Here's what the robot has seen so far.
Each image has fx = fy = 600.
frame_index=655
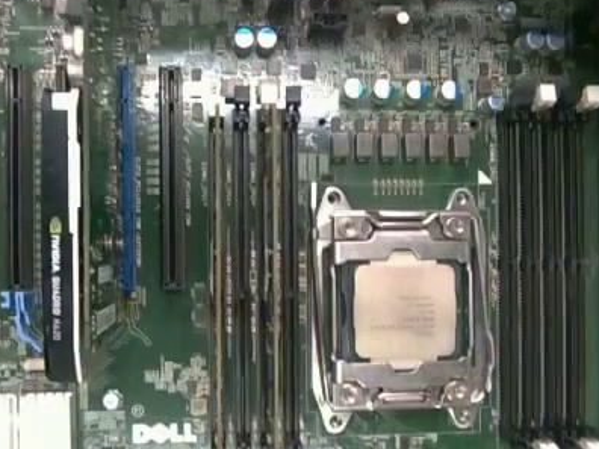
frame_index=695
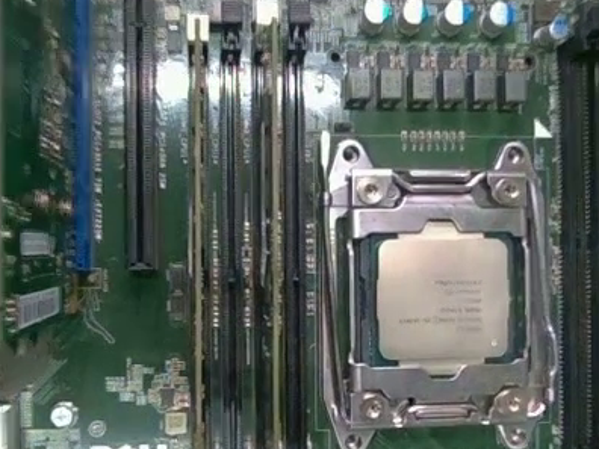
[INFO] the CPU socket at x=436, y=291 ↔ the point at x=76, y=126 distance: 4.9 in
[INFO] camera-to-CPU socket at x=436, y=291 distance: 7.7 in
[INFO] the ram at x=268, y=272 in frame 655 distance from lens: 9.8 in
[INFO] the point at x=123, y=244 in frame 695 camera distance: 7.4 in
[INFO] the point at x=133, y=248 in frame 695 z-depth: 7.3 in
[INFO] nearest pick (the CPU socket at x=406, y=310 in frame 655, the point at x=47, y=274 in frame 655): the point at x=47, y=274 in frame 655
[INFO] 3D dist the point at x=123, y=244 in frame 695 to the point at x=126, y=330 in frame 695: 1.1 in
